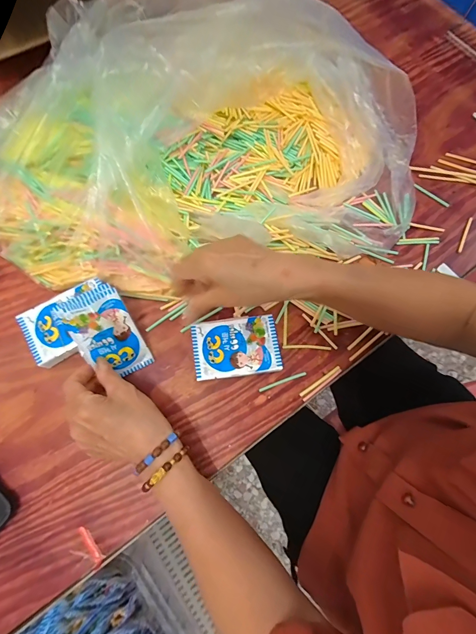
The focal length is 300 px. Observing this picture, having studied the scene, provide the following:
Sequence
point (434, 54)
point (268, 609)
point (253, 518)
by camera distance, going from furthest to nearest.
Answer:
point (253, 518) → point (434, 54) → point (268, 609)

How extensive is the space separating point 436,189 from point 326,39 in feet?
0.890

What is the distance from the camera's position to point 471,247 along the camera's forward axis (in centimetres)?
44.5

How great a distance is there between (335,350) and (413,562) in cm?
21.9

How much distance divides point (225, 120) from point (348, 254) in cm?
27.7

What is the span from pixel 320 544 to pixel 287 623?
0.124 meters

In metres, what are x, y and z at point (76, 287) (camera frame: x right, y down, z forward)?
(-0.203, -0.038, 0.378)

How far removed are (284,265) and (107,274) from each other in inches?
9.41

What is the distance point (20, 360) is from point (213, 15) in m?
0.455

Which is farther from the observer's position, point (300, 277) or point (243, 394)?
point (243, 394)

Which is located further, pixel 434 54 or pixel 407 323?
pixel 434 54

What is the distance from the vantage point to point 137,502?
0.346 metres

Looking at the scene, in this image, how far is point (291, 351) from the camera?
0.390 meters

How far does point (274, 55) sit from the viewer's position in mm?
406

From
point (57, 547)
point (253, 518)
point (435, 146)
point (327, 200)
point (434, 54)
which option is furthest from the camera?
point (253, 518)

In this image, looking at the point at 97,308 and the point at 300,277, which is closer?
the point at 300,277

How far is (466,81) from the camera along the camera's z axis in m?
0.529

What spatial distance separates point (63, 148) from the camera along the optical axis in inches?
15.26

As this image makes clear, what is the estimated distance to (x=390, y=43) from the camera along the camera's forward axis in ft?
1.828

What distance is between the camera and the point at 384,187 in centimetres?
46.6

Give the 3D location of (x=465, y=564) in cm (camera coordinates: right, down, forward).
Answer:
(15.6, 16.9, 21.2)

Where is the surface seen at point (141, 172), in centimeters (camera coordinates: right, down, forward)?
(-10.9, -16.4, 33.5)

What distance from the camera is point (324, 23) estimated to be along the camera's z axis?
0.382 meters
